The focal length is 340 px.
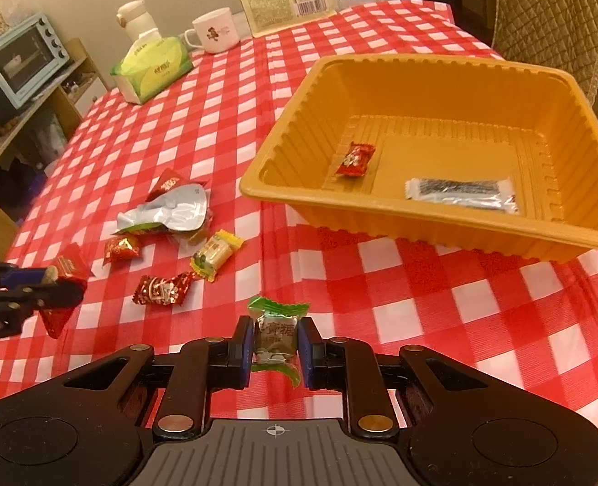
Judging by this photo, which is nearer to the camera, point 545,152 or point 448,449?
point 448,449

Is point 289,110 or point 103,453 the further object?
point 289,110

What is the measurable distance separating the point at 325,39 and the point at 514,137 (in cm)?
39.3

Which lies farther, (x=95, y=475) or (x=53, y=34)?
(x=53, y=34)

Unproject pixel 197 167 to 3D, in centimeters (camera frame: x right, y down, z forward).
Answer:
(-11.6, -8.7, 37.2)

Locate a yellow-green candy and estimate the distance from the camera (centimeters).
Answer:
[215, 254], 26.9 centimeters

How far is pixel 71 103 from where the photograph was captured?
1.03m

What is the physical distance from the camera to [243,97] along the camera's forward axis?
1.473ft

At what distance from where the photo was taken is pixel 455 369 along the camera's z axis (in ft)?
0.25

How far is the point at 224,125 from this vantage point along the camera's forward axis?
0.41 meters

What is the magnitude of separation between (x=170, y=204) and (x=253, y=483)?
0.953 feet

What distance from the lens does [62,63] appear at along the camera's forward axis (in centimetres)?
105.1

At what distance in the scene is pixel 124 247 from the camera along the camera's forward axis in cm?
29.7

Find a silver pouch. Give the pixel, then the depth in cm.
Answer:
[167,213], 29.6 cm

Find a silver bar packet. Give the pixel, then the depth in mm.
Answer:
(463, 193), 230 mm

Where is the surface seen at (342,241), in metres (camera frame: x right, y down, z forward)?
(0.034, -0.001, 0.260)

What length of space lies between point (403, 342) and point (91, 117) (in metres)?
0.76

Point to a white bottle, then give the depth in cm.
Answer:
[137,19], 55.5 cm

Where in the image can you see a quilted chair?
[559, 10]

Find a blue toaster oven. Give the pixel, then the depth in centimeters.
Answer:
(23, 58), 85.7 centimeters

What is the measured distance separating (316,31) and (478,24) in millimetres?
2592

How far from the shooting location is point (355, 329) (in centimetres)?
21.5

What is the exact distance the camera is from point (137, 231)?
0.31m
